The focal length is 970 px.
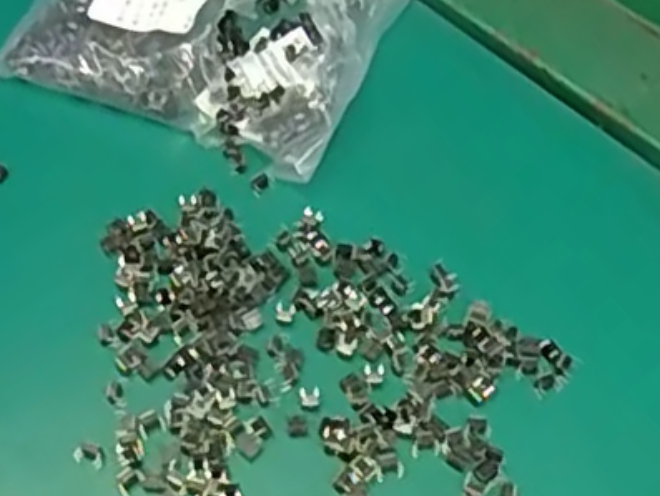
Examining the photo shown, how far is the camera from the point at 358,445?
316 millimetres

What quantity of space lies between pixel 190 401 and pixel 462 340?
0.314 feet

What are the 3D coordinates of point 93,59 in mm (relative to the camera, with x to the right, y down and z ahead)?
(-94, -75, 384)

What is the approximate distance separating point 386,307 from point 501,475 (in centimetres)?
6.9

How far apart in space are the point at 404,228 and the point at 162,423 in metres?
0.115

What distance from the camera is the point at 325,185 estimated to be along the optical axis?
0.368 m

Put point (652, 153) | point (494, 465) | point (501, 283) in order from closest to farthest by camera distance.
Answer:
point (494, 465), point (501, 283), point (652, 153)

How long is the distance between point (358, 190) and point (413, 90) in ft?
0.208

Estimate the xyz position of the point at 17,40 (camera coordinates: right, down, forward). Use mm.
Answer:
(-128, -85, 391)

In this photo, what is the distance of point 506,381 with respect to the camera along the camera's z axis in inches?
13.10

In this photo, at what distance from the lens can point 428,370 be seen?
33.2cm

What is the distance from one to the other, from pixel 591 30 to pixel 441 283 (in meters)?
0.145

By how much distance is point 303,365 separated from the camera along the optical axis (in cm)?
33.2

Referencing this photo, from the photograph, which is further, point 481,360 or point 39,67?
point 39,67

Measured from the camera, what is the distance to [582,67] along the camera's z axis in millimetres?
410

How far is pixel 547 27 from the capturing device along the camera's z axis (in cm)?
41.9

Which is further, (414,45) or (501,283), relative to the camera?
(414,45)

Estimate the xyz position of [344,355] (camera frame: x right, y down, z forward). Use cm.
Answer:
(0.5, 3.7, 33.5)

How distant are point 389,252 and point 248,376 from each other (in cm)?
7.1

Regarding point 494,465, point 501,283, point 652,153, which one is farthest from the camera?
point 652,153

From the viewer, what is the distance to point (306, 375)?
0.331 metres

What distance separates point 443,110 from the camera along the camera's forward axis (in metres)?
0.404
